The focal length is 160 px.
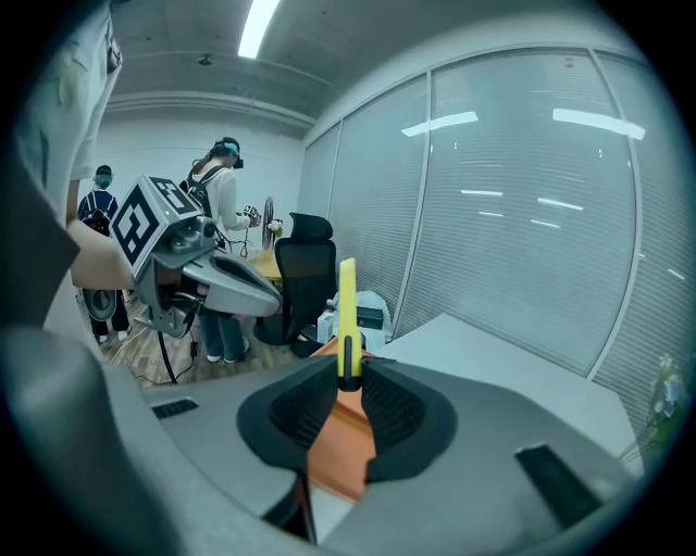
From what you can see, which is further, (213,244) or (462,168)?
(462,168)

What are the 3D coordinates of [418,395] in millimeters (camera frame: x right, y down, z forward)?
(32, 55, 61)

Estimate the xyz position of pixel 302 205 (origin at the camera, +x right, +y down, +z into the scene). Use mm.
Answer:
(-706, -1080, 2436)

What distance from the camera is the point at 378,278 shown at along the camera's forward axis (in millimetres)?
1217

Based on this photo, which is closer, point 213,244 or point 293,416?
point 293,416

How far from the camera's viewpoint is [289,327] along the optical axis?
2.892 ft

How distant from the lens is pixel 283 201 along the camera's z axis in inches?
100.40

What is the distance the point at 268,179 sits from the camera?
2.357 meters

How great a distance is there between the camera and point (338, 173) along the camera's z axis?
1.599 metres

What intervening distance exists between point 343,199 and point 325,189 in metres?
0.447

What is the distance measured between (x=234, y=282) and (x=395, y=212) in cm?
111.0

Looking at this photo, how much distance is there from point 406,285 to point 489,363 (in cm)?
65.6

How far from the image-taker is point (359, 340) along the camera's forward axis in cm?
11.7

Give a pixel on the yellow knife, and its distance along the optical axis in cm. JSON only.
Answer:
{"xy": [346, 316], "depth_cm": 12.0}

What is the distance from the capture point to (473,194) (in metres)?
0.657

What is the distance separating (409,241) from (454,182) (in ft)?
1.413

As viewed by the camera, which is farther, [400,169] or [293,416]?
[400,169]

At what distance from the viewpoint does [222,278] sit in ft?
0.428
